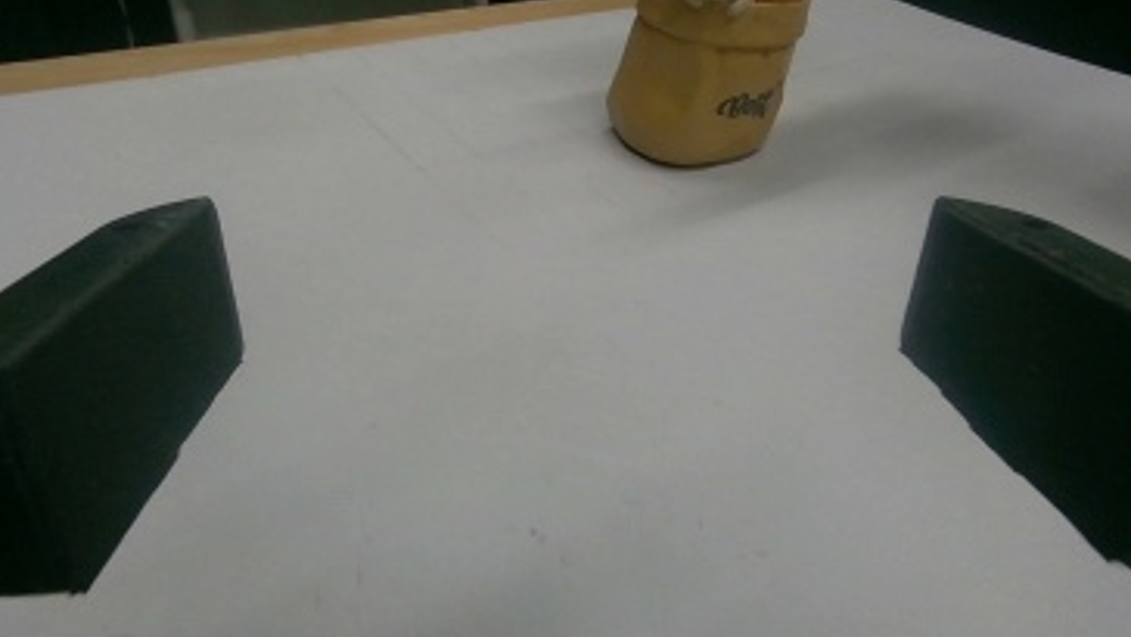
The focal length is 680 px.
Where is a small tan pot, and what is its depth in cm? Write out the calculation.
Location: (694, 97)
Opposite edges: (673, 163), (725, 3)
Size in the image = √((725 − 673)² + (163 − 3)²) = 168 px
Physical size ≈ 7.2 cm
Depth = focal length × physical size / size in the image = 680 × 7.2 / 168 = 29.1 cm
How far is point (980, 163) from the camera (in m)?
0.361
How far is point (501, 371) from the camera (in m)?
0.208
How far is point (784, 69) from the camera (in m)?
0.315
